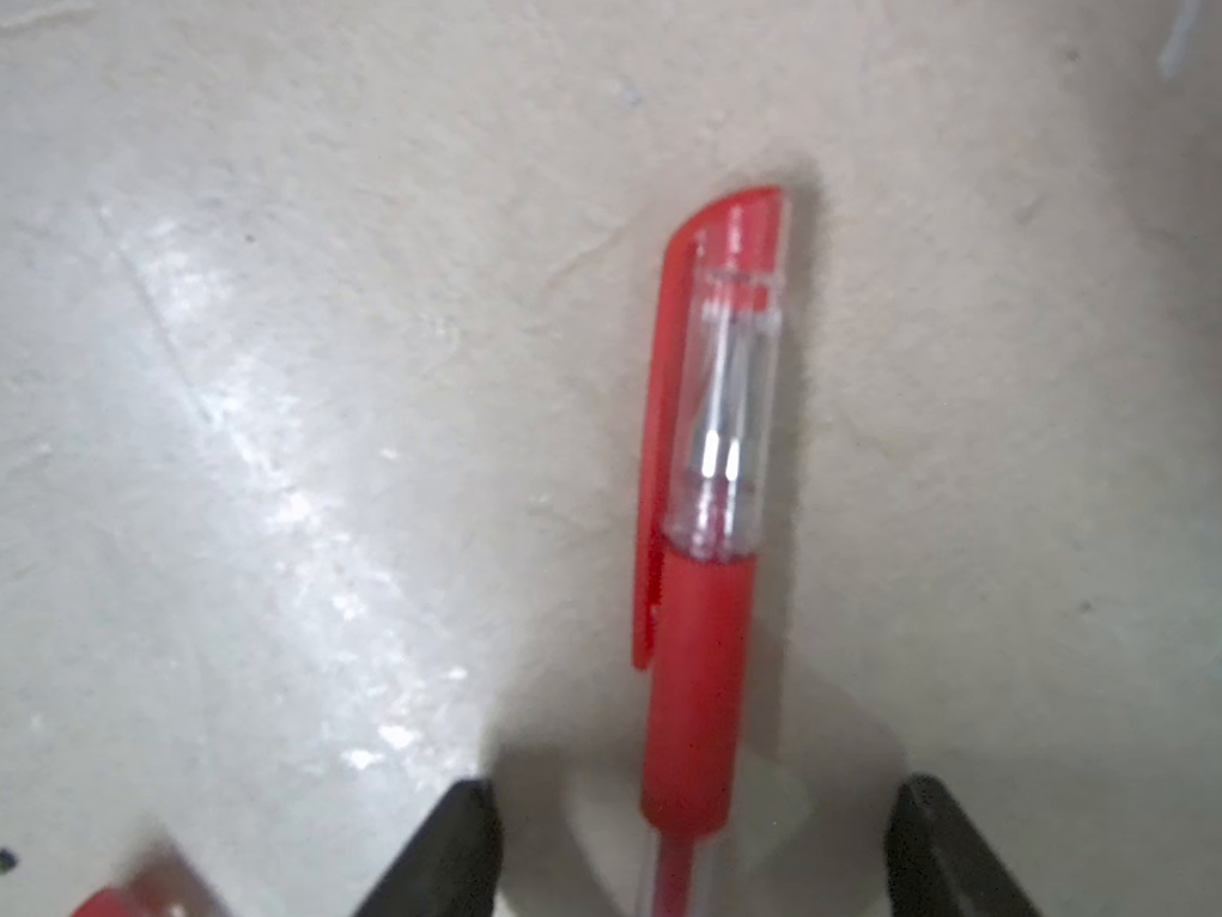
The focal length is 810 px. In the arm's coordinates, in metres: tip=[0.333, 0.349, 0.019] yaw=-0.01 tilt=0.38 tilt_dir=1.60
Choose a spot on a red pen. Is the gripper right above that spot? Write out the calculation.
Red pen: at (718, 285)
Where the gripper would land: (685, 840)
Offset right in the picture ≈ 0.003 m
Offset up in the picture ≈ 0.060 m
Picture right, in the arm's axes = (cos(yaw), sin(yaw)) = (cos(-0.01), sin(-0.01)) = (1.000, -0.010)
Picture up, in the arm's axes = (-sin(yaw), cos(yaw)) = (0.010, 1.000)
Move = offset right × picture right + offset up × picture up = 0.003 × (1.000, -0.010) + 0.060 × (0.010, 1.000) = (0.004, 0.060) m
Target = tip + move = (0.333, 0.349) + (0.004, 0.060) = (0.337, 0.409) m
Length of the move = √(0.004² + 0.060²) = 0.060 m
Lined up (within 0.02 m)? 0.060 ≥ 0.02, so no
